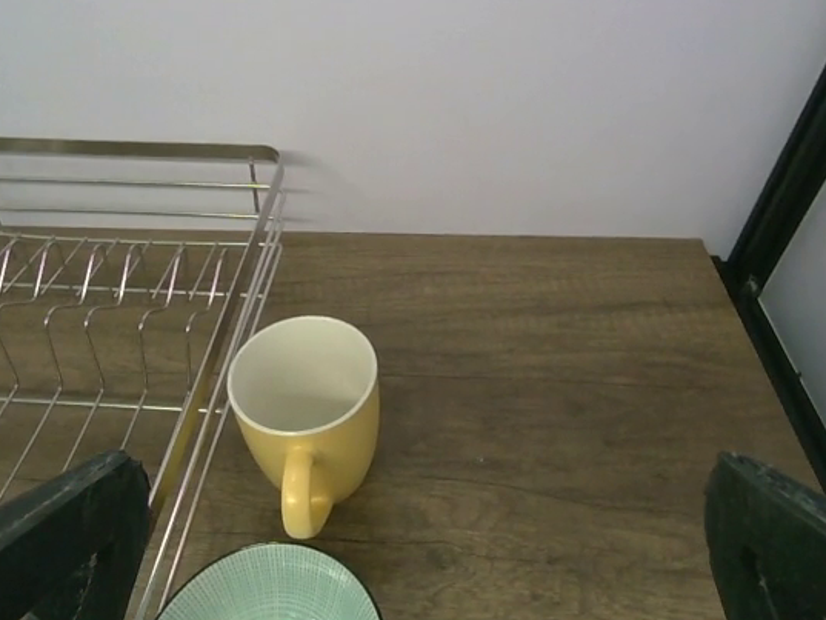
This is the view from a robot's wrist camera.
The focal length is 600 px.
[request] to reach the mug at <305, 374> do the jaws go right? Write 1 for yes and 0 for no.
[reply] 0
[request] Looking at this frame, how far are the fingertips from the bowl at <268, 590> in millimeters? A rough figure will do. Answer in a sentence.
[reply] It measures 256 mm.
[request] How far does the hand have to reach forward to get level with the mug at <305, 374> in millimeters? A rough figure will do. Tell me briefly.
[reply] Around 237 mm to go.
